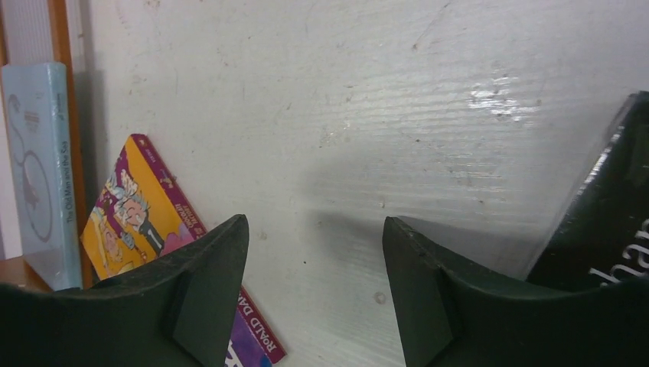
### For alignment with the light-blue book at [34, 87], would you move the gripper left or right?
left

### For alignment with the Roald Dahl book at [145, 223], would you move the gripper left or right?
left

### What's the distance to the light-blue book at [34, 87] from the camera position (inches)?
11.3 in

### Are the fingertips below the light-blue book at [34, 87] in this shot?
yes

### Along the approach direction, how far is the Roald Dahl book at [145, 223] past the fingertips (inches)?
2.2 in

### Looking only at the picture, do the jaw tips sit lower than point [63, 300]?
no

